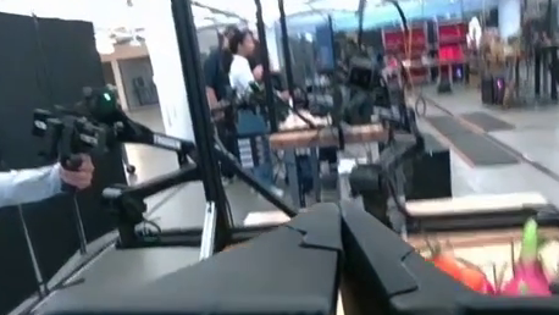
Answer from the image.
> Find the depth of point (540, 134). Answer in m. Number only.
4.064
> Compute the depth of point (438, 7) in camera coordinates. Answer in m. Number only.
4.940
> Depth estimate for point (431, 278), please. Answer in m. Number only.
0.064
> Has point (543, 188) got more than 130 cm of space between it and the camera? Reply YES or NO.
YES
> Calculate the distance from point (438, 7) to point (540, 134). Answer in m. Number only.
2.027
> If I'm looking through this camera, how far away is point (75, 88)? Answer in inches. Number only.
128.7
